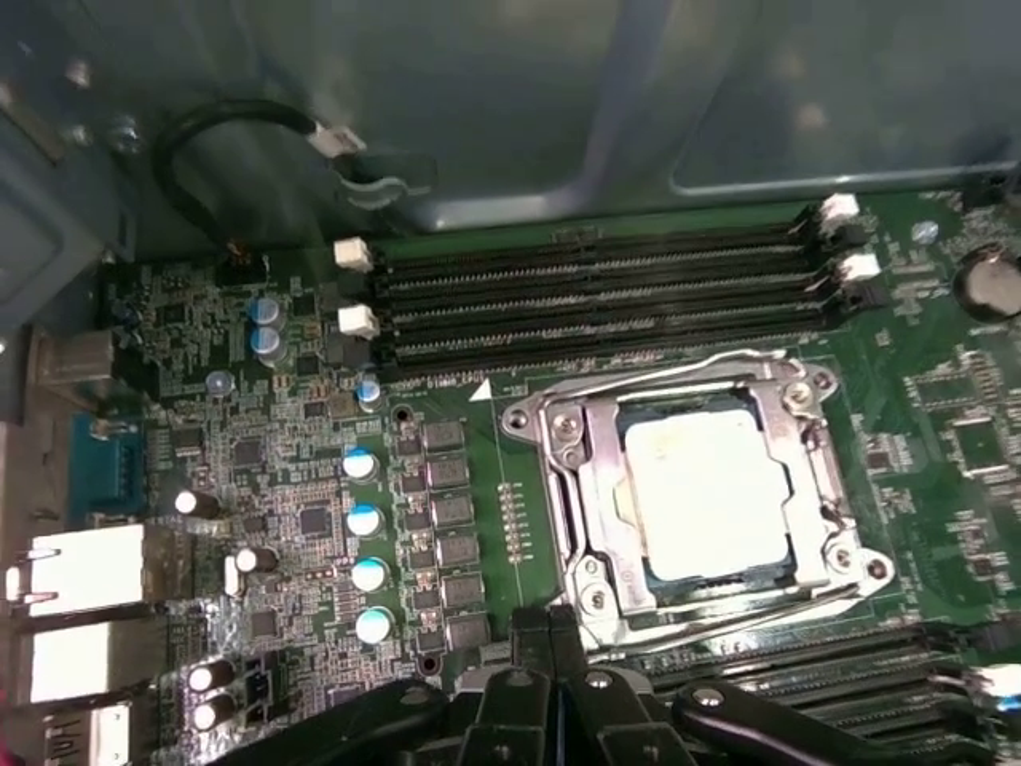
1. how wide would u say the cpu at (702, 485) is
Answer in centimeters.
4.9 centimeters
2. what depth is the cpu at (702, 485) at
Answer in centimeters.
17.2 centimeters
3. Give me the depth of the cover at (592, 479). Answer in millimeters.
172 millimeters
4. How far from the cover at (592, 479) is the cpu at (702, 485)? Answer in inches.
1.2 inches
